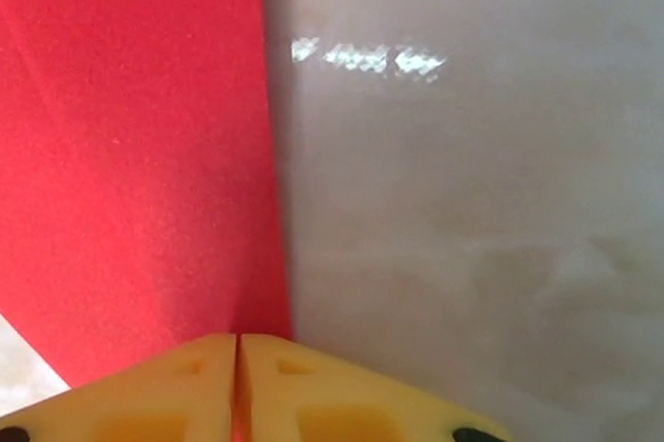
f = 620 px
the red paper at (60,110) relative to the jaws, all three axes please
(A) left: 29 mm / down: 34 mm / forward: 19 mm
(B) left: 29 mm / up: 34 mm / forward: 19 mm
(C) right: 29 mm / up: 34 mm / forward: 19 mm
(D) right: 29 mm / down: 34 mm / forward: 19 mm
B

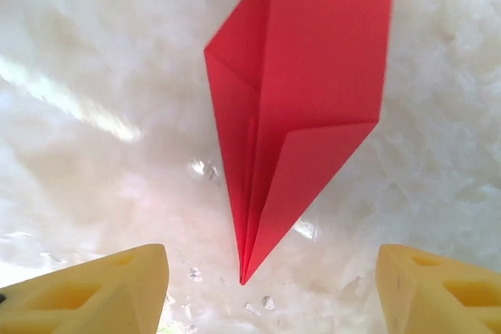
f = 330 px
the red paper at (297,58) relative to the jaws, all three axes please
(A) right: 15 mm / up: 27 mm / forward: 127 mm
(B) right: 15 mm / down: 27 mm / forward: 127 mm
A

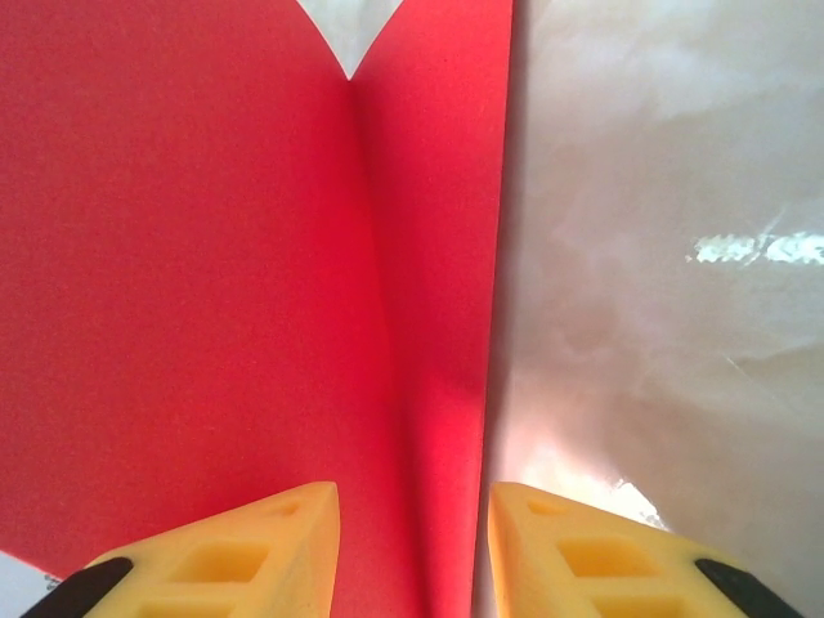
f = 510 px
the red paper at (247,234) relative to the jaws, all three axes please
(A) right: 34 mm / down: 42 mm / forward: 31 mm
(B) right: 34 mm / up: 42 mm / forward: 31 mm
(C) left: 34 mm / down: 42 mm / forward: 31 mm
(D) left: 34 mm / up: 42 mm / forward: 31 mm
D

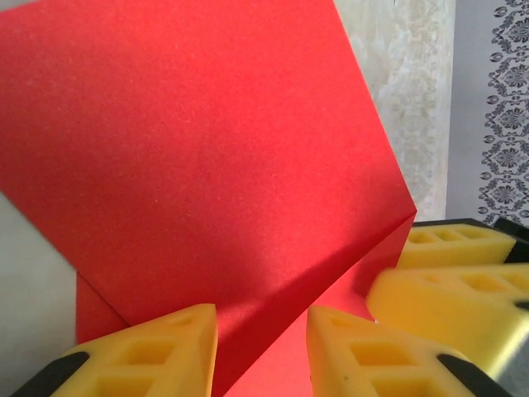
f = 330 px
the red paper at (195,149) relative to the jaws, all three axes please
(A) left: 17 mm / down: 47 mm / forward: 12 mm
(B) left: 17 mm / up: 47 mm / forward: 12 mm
B

